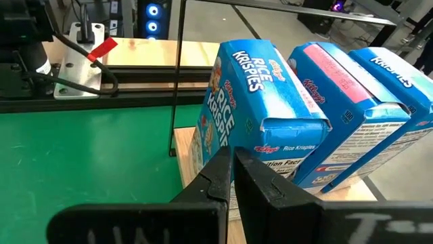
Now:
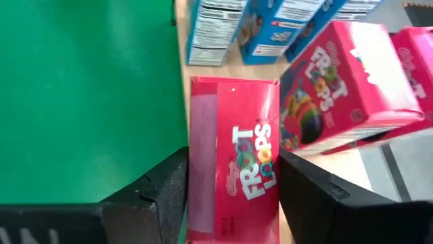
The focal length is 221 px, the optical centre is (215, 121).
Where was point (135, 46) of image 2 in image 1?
[124, 193]
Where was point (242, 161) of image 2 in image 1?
moved
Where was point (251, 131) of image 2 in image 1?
moved
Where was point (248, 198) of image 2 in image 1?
moved
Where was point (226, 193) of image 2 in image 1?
moved
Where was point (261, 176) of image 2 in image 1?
moved
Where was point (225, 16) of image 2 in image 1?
hidden
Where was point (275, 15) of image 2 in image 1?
[322, 163]
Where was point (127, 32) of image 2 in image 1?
[113, 175]
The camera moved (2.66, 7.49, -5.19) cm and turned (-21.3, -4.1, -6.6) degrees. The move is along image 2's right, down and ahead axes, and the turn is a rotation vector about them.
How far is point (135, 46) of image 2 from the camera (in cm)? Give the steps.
Same point in image 1: (124, 193)
Lens distortion: small
Corrected for the turn = (124, 193) rotated by (21.3, 4.1, 6.6) degrees = (143, 99)
Parallax in y = 99 − 46 = 53 px
Pixels from centre = 99 − 121 = -22 px
Depth = (focal length × move down − pixels from centre × move ahead) ÷ parallax = (221 × 7.49 − (-22) × (-5.19)) ÷ 53 = (1655.29 − 114.18) ÷ 53 = 1541.11 ÷ 53 = 29.1 cm
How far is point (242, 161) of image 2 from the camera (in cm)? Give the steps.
Same point in image 1: it moved, so can't triangulate
Estimated depth ≈ 8.6 cm
